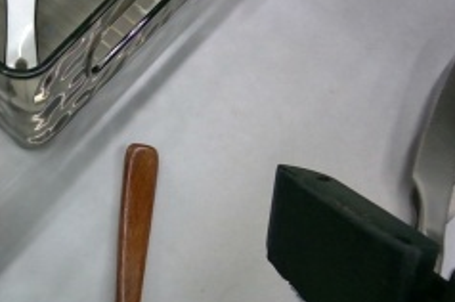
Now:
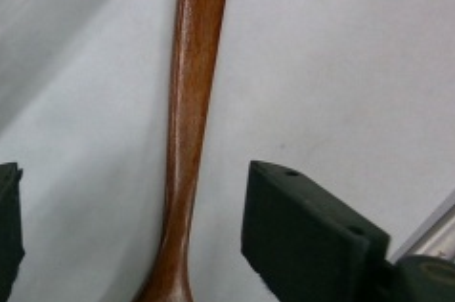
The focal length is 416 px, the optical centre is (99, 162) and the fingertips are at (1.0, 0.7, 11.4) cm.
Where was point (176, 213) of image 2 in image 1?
out of view
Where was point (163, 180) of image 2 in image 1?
out of view
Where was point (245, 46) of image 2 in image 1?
[171, 217]
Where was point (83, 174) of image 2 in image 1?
out of view
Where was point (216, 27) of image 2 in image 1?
[150, 205]
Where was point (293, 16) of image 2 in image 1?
[204, 194]
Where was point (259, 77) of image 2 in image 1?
[182, 239]
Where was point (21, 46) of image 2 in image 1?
[11, 217]
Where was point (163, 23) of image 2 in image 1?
[113, 201]
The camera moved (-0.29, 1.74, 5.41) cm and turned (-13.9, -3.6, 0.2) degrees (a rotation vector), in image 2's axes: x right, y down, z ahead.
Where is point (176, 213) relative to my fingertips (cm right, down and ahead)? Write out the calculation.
In image 1: out of view, so can't triangulate
Estimated depth ≈ 13.1 cm
Right of the camera = (x − centre x) × depth / focal length = (176 − 99) × 13.1 / 416 = 2.4 cm
Down from the camera = (y − centre y) × depth / focal length = (213 − 162) × 13.1 / 416 = 1.6 cm
From the fingertips = (right, down, depth) − fingertips = (2.4, 1.6, 13.1) − (1.0, 0.7, 11.4) = (1.4, 0.9, 1.7) cm
If I closed now, would that point be between the fingertips? maybe
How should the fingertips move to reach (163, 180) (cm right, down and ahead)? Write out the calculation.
In image 1: out of view, so can't triangulate
Estimated depth ≈ 13.7 cm
Right of the camera = (x − centre x) × depth / focal length = (163 − 99) × 13.7 / 416 = 2.1 cm
Down from the camera = (y − centre y) × depth / focal length = (180 − 162) × 13.7 / 416 = 0.6 cm
From the fingertips = (right, down, depth) − fingertips = (2.1, 0.6, 13.7) − (1.0, 0.7, 11.4) = (1.1, -0.1, 2.3) cm
If I closed now, would that point be between the fingertips? no
